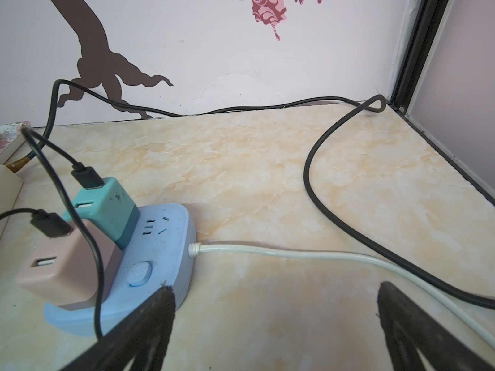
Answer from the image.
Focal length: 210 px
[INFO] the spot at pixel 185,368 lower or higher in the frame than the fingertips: lower
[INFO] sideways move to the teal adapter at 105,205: 0.135 meters left
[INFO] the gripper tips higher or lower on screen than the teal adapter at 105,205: lower
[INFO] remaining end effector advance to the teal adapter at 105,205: 0.073 meters
